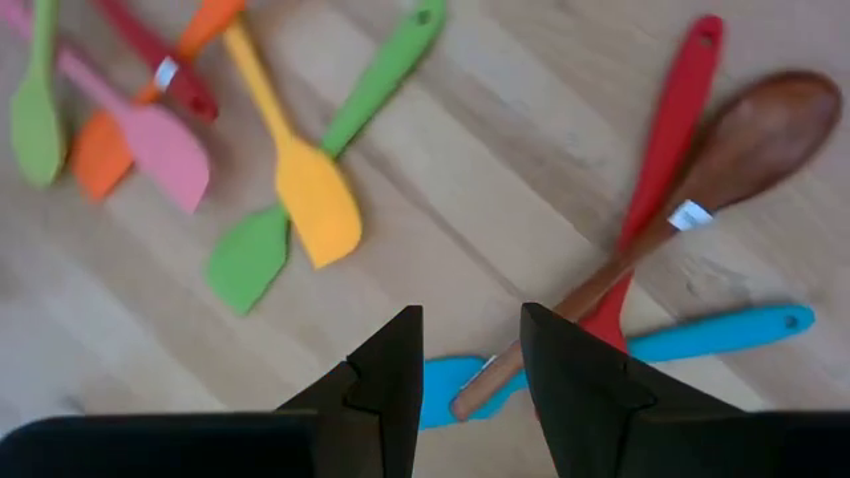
Question: Suppose someone pokes the pink spatula at x=140, y=126 so it slides left in the picture; does it go toward the centre or away from the centre of the frame?
Answer: Away from the centre.

Question: Which way, left or right in the camera's view, would the red spoon at x=664, y=158 move if kicked on the side turned toward the pink spatula at x=140, y=126?
Answer: Right.

Question: In a photo editor, should I drag the light green spoon at x=32, y=108 right or left to bring it horizontally closer to the blue spatula at x=691, y=337?
Answer: Right.

Question: Which direction of camera yaw, left or right, would bring the light green spoon at x=32, y=108 closer to the middle of the image?
Answer: Left.

Question: If you stood in front of the camera looking at it, would the brown spoon at x=724, y=167 be on your right?
Answer: No.

Question: If you slide a sheet of paper up over the printed photo from its bottom edge, which of the blue spatula at x=691, y=337 or the brown spoon at x=724, y=167 gets hidden first?
Answer: The blue spatula.

